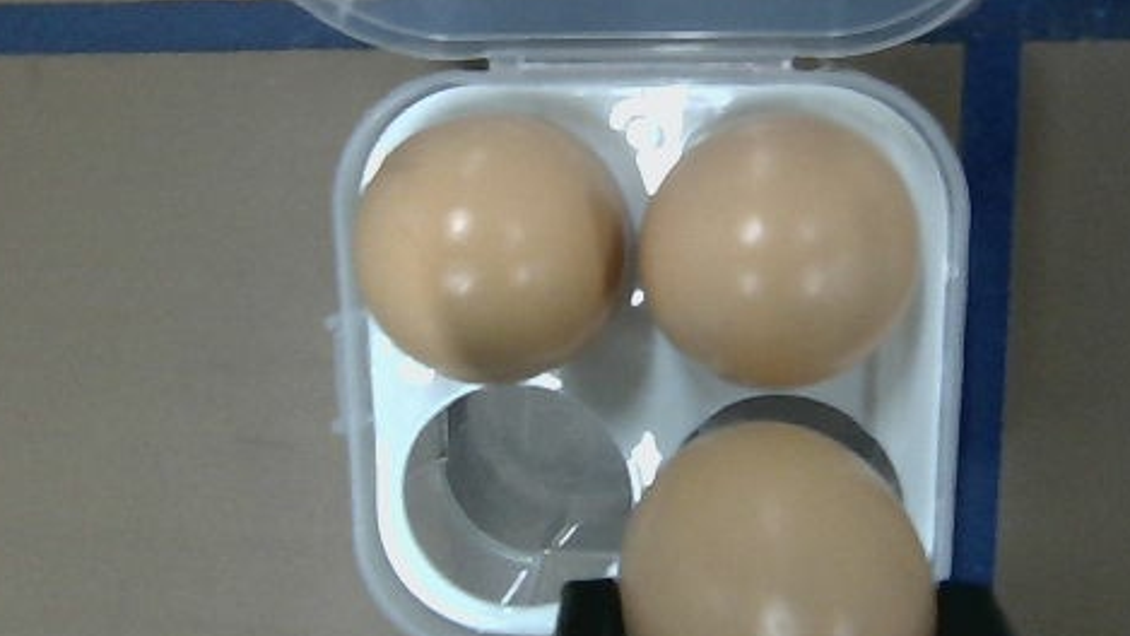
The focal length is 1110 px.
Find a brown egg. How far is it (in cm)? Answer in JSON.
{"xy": [777, 608], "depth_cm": 13.2}
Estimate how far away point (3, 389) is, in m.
0.24
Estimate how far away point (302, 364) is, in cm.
22.6
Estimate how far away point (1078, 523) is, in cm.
21.3
